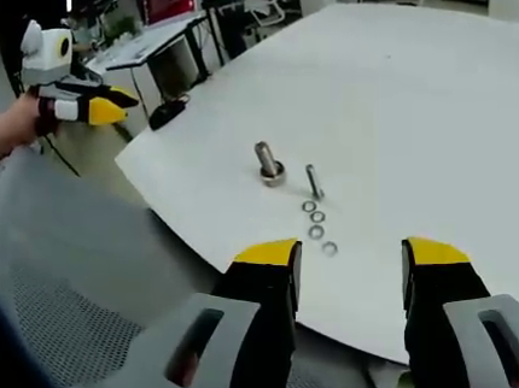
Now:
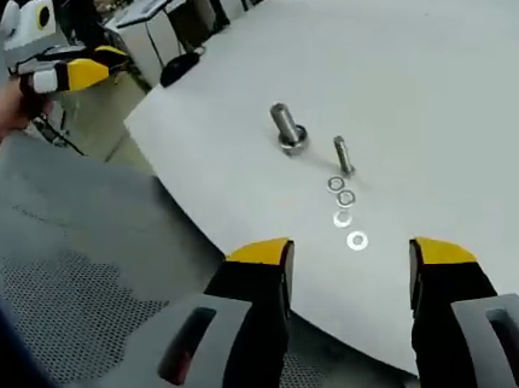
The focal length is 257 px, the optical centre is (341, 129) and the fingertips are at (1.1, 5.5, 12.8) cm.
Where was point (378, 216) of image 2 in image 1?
[349, 231]
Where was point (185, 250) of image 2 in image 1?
[179, 273]
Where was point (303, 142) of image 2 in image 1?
[281, 175]
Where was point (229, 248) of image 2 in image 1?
[228, 258]
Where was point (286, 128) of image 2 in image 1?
[267, 163]
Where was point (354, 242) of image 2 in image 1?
[328, 252]
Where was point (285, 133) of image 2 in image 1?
[266, 167]
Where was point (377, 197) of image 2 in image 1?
[347, 216]
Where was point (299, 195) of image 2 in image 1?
[278, 219]
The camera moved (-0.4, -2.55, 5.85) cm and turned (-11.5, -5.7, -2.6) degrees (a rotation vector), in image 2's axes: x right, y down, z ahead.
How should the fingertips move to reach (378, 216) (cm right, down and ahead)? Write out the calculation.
Match in image 1: (349, 231)
Lens distortion: small
Corrected for the turn = (349, 231) rotated by (11.5, 5.7, 2.6) degrees = (370, 176)
Shift in y = 176 - 216 = -40 px
Pixels from centre = 176 - 129 = 47 px
Depth = (focal length * move down - pixels from centre * move ahead) / shift = (257 * (-2.55) - 47 * 5.85) / (-40) = (-655.35 - 274.95) / (-40) = -930.3 / (-40) = 23.3 cm
Right of the camera ~ 3.5 cm
Down from the camera ~ 8.3 cm
Offset = (right, down, depth) - fingertips = (3.5, 8.3, 23.3) - (1.1, 5.5, 12.8) = (2.4, 2.8, 10.5) cm
Between the fingers? no
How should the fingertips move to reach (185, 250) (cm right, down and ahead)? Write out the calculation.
Match in image 1: (179, 273)
Lens distortion: too large to triangulate
Depth by eye ~ 24.6 cm
Right of the camera ~ -19.1 cm
Down from the camera ~ 14.9 cm
Offset = (right, down, depth) - fingertips = (-19.1, 14.9, 24.6) - (1.1, 5.5, 12.8) = (-20.2, 9.4, 11.8) cm
Between the fingers? no
